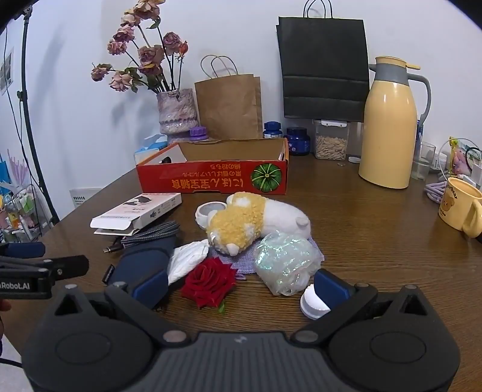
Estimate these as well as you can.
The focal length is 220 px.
Q1. Report the depth value at the tall yellow thermos at (389, 126). Measure in meters. Digits only.
A1. 0.380

Q2. Give the 3D distance separating the yellow-and-white plush toy at (256, 220) and the crinkly iridescent bag at (283, 262). Measure in meters. Digits only.
A2. 0.085

Q3. Which has the lower depth value, the crinkly iridescent bag at (283, 262) or the yellow-and-white plush toy at (256, 220)?
A3. crinkly iridescent bag

